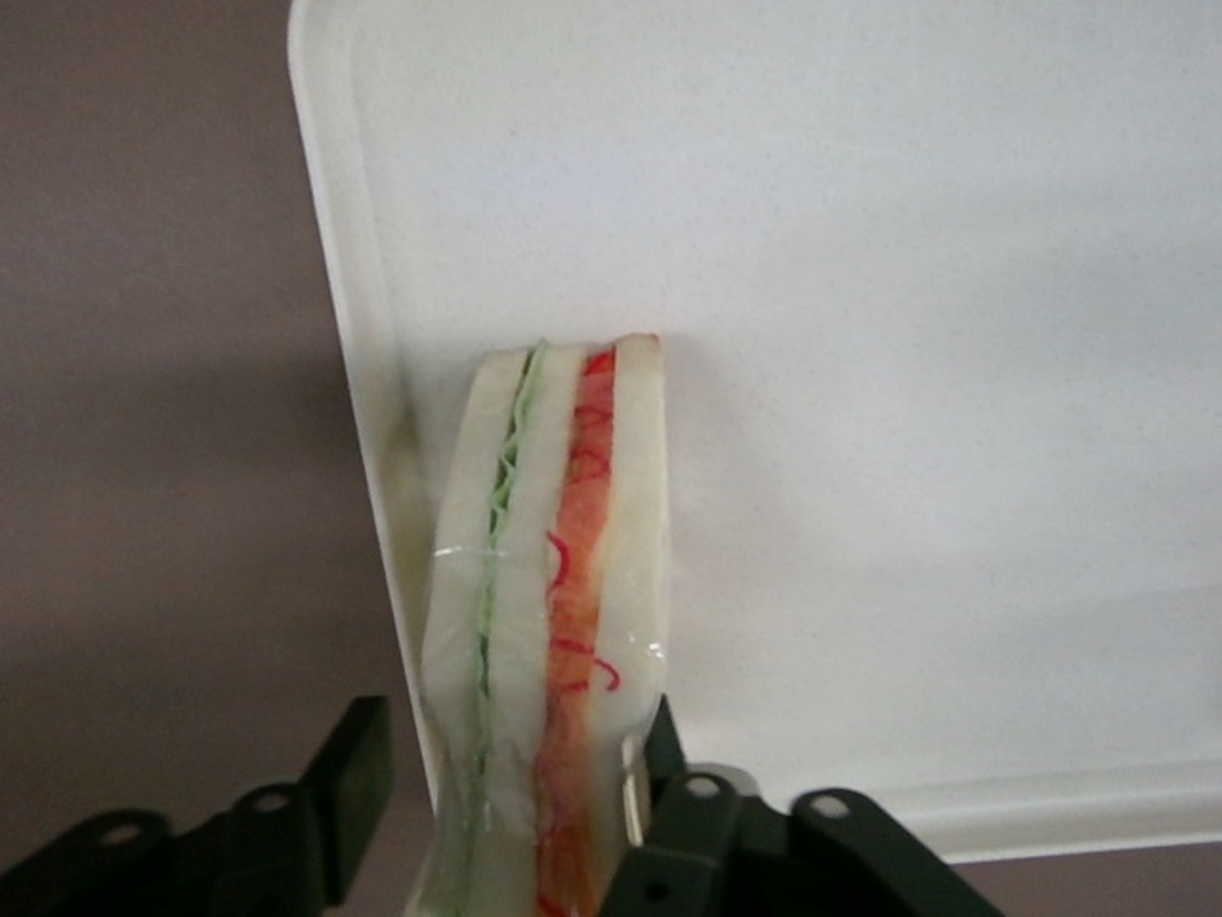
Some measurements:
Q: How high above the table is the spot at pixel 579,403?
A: ~1.3 in.
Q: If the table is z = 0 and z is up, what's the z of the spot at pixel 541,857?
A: ~3.6 in.
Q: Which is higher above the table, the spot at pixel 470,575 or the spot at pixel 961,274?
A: The spot at pixel 470,575.
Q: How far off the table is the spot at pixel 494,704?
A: ~3.2 in.
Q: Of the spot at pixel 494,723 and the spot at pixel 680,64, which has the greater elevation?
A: The spot at pixel 494,723.
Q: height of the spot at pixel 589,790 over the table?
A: ~3.4 in.
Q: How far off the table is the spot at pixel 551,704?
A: ~3.2 in.
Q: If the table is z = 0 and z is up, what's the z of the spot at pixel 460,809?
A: ~3.4 in.
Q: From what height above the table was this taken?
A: ~7.9 in.
